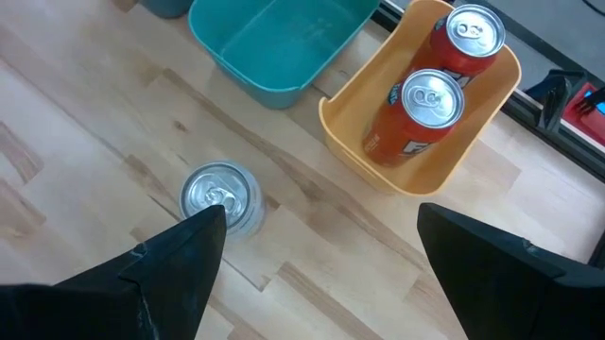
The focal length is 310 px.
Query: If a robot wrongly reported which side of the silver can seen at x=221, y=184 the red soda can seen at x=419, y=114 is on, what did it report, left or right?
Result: left
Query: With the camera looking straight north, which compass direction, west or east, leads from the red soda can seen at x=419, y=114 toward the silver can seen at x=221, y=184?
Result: west
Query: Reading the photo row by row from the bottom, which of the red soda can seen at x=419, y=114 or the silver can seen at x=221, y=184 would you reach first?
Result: the silver can
